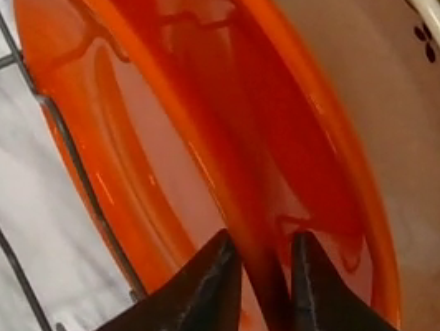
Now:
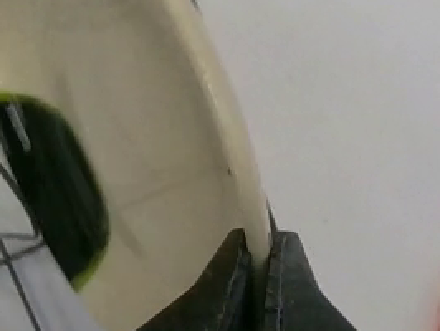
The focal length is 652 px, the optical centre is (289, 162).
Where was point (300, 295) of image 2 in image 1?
on the gripper
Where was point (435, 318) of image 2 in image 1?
out of view
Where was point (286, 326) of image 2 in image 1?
on the gripper
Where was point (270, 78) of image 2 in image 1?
out of view
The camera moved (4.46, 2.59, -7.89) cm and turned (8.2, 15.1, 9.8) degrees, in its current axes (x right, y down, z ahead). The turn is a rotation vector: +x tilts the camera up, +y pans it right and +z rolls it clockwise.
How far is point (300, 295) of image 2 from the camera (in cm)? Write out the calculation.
In image 1: it moves with the camera, so can't triangulate
Estimated depth ≈ 10.1 cm
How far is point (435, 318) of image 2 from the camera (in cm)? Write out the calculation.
In image 1: out of view, so can't triangulate
Estimated depth ≈ 45.4 cm
